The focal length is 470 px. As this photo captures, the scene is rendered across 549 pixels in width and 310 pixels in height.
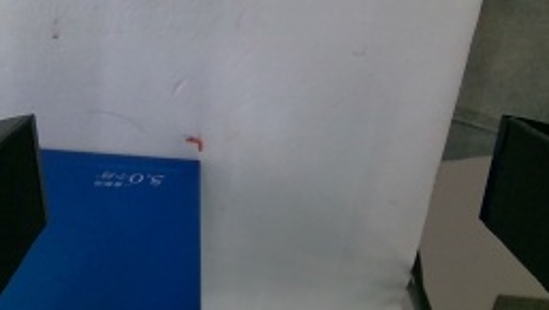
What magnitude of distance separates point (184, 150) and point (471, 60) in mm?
221

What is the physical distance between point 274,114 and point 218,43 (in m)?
0.050

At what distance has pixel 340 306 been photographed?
317 mm

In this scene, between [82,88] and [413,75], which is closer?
[82,88]

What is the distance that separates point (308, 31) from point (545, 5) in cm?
20.8

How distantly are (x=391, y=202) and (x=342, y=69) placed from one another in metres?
0.090

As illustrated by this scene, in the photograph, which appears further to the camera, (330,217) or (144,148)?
(330,217)

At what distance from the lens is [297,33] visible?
241mm

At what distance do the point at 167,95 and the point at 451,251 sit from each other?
3.527ft

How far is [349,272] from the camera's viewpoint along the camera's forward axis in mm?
307

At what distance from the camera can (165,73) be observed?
0.781 feet

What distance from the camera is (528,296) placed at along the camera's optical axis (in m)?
1.274

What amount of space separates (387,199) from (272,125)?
87mm

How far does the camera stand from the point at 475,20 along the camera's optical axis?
254 millimetres

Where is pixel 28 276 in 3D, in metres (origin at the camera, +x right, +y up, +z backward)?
(-0.087, -0.043, -0.158)

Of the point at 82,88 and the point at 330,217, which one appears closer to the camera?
the point at 82,88

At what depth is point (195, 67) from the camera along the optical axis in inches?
9.42

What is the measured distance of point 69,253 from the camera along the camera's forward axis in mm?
173

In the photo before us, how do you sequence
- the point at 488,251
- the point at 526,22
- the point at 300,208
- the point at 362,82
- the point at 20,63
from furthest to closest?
the point at 488,251 → the point at 526,22 → the point at 300,208 → the point at 362,82 → the point at 20,63

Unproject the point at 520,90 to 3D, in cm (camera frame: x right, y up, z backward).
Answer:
(17.6, 4.7, -35.2)

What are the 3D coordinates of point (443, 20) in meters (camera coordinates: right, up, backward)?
(0.088, 0.071, -0.251)

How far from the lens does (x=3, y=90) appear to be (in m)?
0.227

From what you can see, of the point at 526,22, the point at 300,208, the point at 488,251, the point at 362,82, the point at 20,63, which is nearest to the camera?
the point at 20,63
